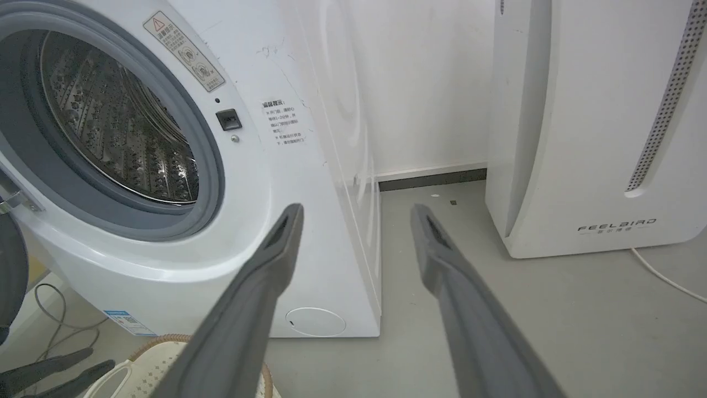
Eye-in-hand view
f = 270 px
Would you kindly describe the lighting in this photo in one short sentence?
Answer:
The scene is lit by soft, fairly even light.
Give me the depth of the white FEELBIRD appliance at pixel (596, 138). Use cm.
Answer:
40.3 cm
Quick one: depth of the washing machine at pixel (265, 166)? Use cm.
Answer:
32.3 cm
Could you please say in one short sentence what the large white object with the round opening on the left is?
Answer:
It is a front-loading washing machine with its door open.
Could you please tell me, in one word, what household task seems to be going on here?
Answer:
Laundry
